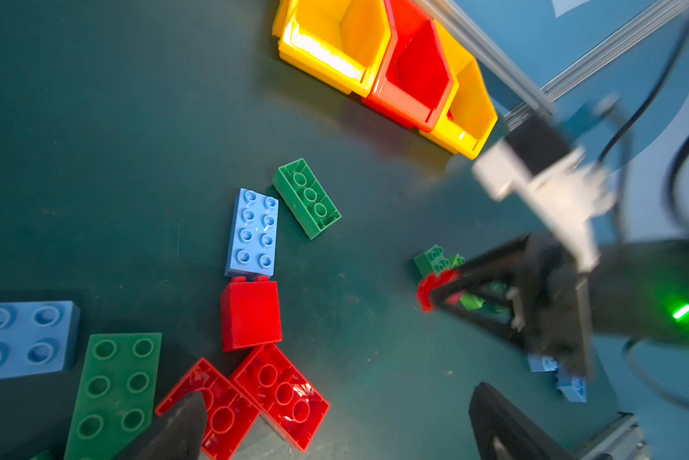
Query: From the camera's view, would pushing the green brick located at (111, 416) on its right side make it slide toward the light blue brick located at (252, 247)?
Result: no
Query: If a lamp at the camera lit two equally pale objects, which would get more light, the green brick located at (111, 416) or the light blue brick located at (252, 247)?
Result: the green brick
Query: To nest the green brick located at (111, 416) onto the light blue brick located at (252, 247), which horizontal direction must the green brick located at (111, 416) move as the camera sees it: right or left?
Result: right
